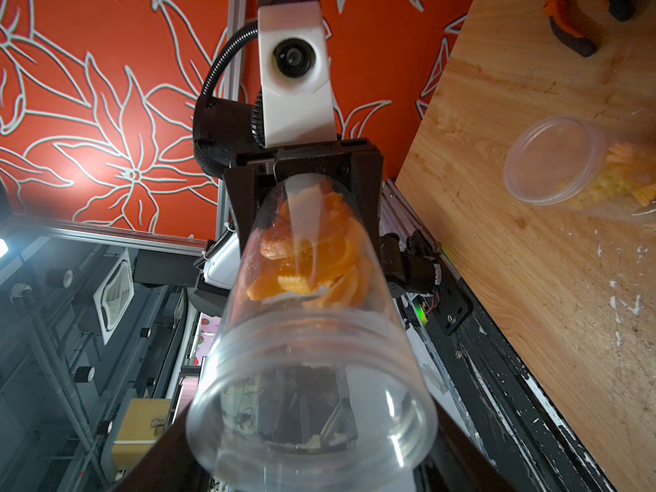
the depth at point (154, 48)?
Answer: Approx. 20.1 inches.
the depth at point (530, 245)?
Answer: Approx. 14.1 inches.
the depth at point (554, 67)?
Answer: Approx. 14.0 inches.
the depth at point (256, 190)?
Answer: Approx. 6.4 inches.
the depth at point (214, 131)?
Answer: Approx. 9.1 inches.
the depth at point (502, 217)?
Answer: Approx. 15.8 inches.
